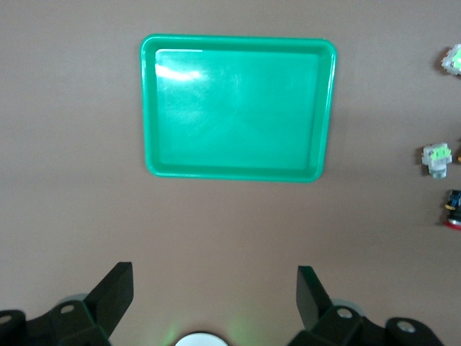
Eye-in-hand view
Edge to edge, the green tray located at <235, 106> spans 34 centimeters.
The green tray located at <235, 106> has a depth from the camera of 52 centimeters.
